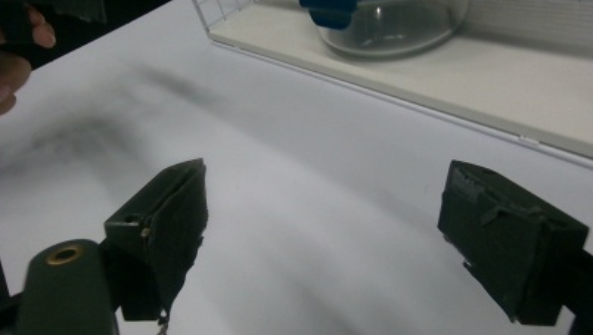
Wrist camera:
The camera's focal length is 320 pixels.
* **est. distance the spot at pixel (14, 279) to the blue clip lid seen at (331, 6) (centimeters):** 27.8
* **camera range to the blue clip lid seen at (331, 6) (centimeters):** 21.6
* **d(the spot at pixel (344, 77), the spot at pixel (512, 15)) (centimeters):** 14.5
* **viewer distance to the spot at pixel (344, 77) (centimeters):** 26.5
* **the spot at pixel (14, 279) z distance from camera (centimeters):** 20.7
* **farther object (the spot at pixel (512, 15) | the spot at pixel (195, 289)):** spot at pixel (512, 15)
